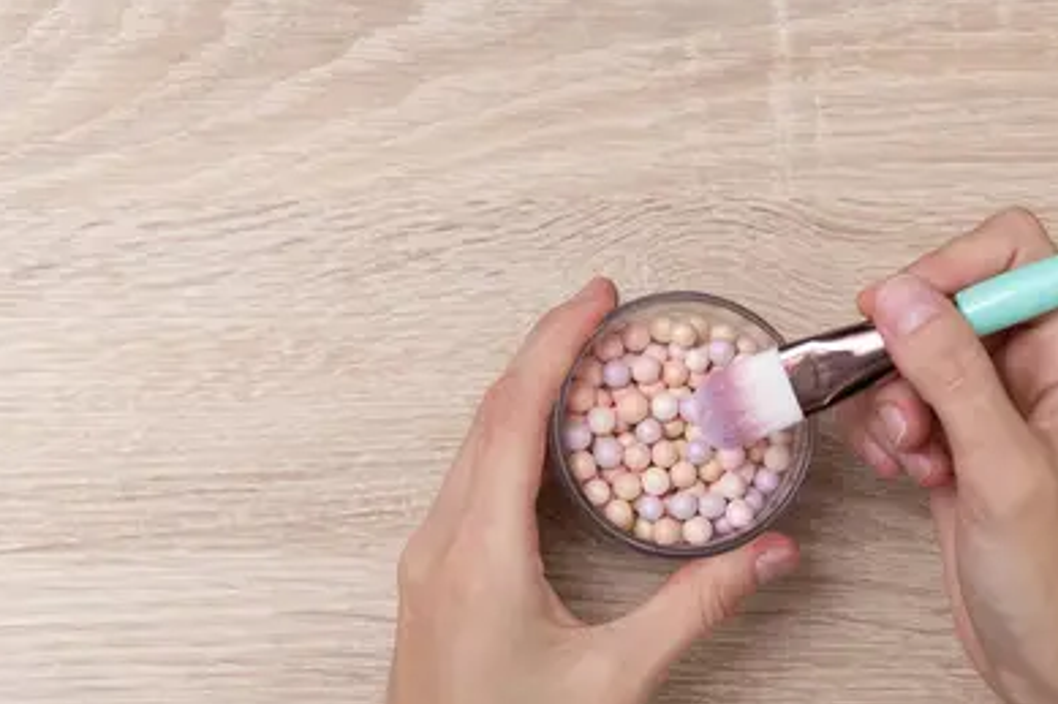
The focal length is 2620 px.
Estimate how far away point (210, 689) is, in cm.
74.9
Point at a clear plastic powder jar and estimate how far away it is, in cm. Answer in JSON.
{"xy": [659, 433], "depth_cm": 72.1}
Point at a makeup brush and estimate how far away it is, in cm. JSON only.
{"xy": [983, 308], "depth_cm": 68.5}
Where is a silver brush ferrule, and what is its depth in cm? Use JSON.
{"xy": [836, 365], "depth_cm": 69.6}
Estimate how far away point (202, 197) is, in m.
0.76
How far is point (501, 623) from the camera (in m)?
0.71
